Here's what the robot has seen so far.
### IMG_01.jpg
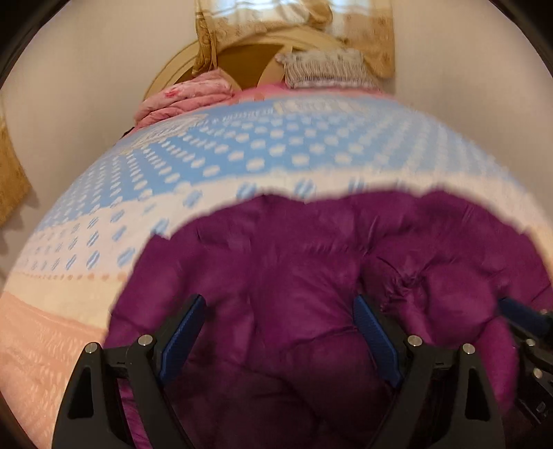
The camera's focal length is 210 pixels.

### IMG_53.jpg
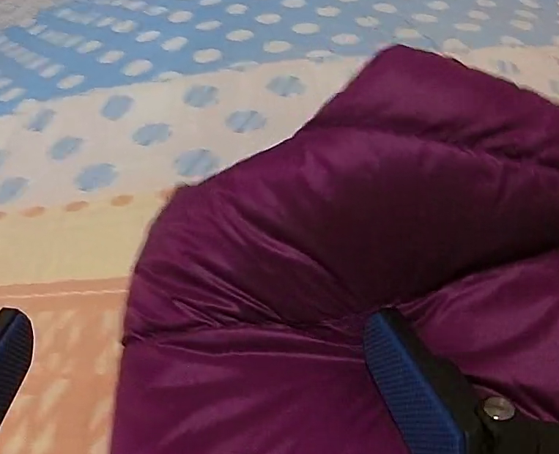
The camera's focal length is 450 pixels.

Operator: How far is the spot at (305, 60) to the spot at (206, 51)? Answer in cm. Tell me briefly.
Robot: roughly 10.4 centimeters
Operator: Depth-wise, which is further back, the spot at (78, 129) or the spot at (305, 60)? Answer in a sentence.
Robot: The spot at (305, 60) is the more distant one.
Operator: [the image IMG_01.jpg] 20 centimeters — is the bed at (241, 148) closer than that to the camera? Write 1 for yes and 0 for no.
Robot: 0
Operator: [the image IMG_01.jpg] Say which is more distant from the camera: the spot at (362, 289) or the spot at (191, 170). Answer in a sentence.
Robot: The spot at (191, 170) is deeper.
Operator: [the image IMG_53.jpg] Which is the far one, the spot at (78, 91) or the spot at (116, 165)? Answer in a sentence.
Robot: The spot at (78, 91) is further.
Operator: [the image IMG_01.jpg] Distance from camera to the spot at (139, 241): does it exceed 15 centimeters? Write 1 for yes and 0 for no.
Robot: 1
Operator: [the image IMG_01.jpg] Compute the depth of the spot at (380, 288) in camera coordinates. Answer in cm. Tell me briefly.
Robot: 12.1 centimeters, roughly.
